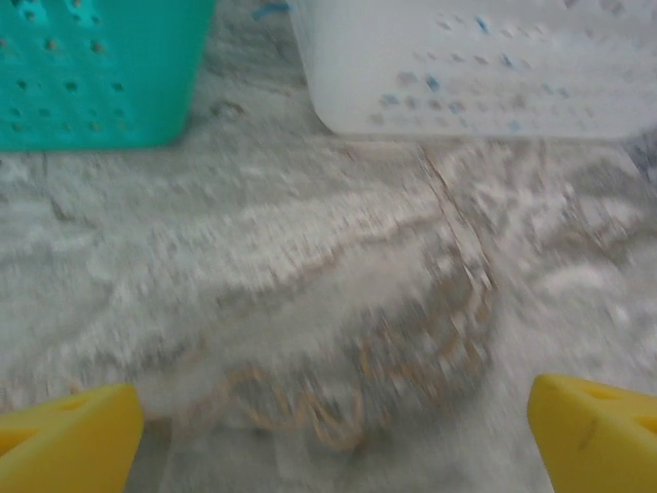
[request] What's the distance to the spot at pixel <451, 40> from the camera position? (Unit: metres)
[reply] 0.121 m
[request] distance camera the spot at pixel <441, 234>
(Unit: metres)
[reply] 0.178 m
[request] Camera distance of the spot at pixel <581, 411>? (Unit: metres)
[reply] 0.076 m
[request] Which is closer to the camera if you compare the spot at pixel <92, 471> and the spot at pixel <482, 403>?
[reply] the spot at pixel <92, 471>
[request] What depth does the camera see the spot at pixel <508, 352> at? (Unit: metres)
[reply] 0.158 m
